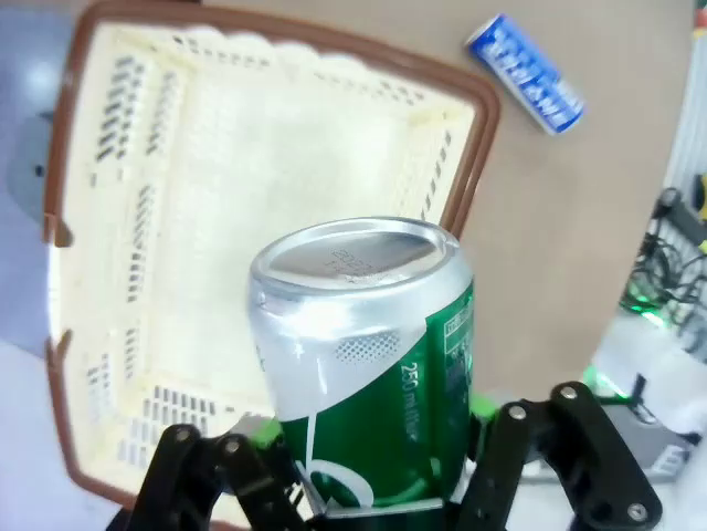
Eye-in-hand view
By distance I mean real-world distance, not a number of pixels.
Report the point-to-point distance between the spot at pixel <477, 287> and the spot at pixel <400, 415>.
37.6 cm

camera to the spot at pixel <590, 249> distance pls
43.5 cm

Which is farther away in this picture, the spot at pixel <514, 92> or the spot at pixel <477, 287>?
the spot at pixel <477, 287>

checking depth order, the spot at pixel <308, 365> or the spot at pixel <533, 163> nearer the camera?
the spot at pixel <308, 365>

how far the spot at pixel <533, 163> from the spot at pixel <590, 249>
13.6 cm

